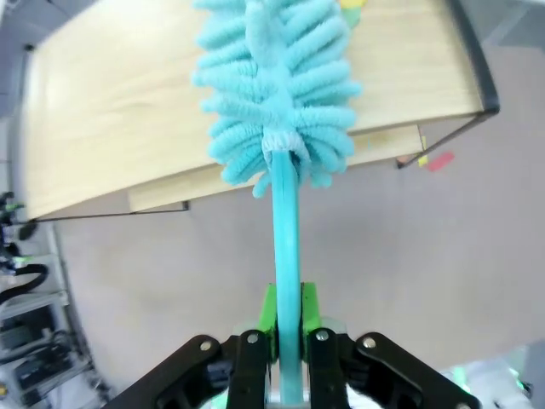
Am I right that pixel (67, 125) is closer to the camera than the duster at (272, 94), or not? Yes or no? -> no
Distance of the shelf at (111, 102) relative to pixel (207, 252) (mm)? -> 397
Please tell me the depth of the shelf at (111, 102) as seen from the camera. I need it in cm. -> 21.0
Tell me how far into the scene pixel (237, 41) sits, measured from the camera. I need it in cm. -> 12.1
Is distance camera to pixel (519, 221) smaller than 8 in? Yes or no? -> no
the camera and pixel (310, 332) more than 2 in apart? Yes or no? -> yes
